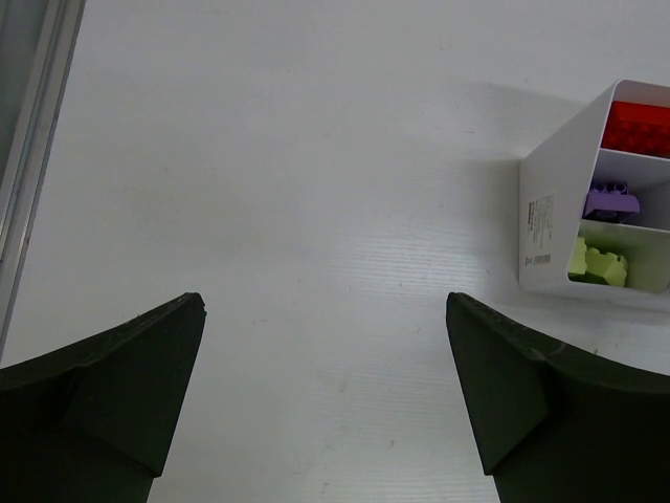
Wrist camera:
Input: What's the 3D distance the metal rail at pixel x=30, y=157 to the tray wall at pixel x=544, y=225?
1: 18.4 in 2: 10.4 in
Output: 1: 18.4 in
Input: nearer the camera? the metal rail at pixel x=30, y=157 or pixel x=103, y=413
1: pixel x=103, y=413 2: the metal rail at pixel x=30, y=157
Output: 1: pixel x=103, y=413
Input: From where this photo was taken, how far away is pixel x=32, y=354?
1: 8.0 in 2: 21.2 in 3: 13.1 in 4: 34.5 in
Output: 3: 13.1 in
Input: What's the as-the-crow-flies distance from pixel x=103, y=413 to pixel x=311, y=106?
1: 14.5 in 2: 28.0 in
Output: 1: 14.5 in
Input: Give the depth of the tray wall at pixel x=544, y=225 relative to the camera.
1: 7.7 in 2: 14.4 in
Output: 2: 14.4 in
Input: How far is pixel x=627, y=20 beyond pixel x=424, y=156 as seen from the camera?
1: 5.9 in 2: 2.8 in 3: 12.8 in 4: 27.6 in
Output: 2: 2.8 in
